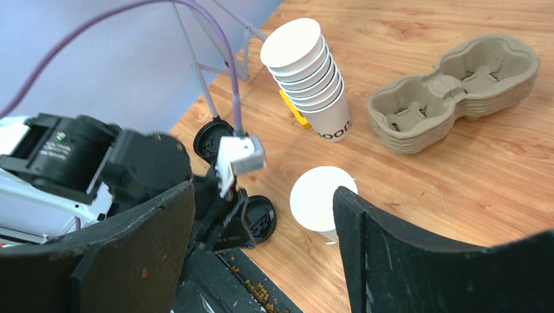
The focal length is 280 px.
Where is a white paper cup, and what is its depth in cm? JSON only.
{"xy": [318, 182], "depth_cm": 37.4}
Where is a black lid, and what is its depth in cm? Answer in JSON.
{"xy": [260, 210], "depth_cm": 50.7}
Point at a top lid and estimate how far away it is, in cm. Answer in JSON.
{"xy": [291, 42], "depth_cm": 37.5}
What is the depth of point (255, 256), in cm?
47.6
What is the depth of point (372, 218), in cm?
9.3
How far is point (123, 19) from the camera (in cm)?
64.9
